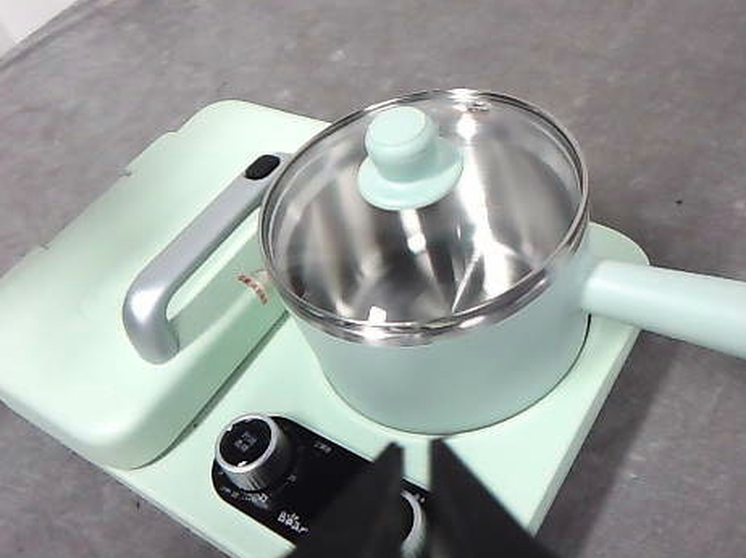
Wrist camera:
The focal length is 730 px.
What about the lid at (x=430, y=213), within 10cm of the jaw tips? No.
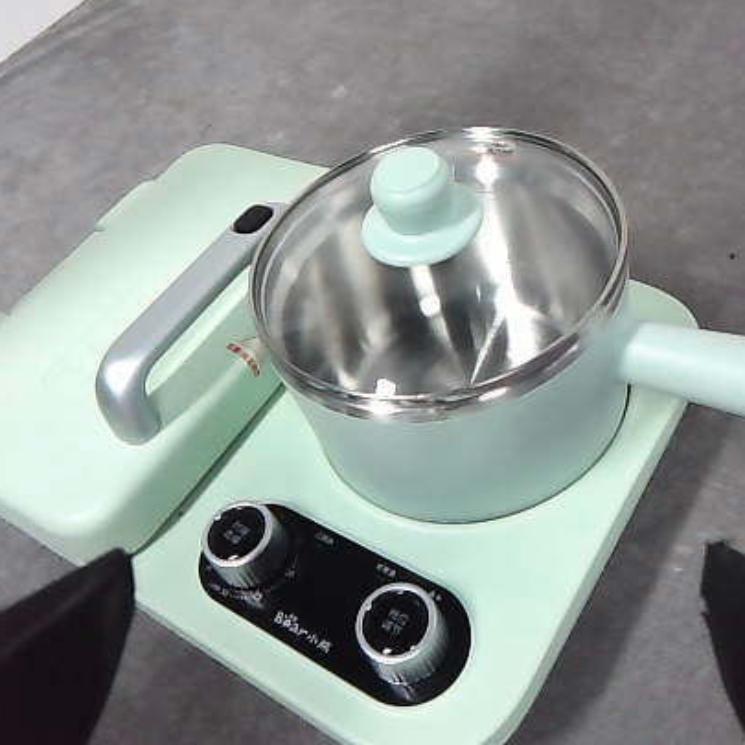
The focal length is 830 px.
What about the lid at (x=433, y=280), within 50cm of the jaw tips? Yes.
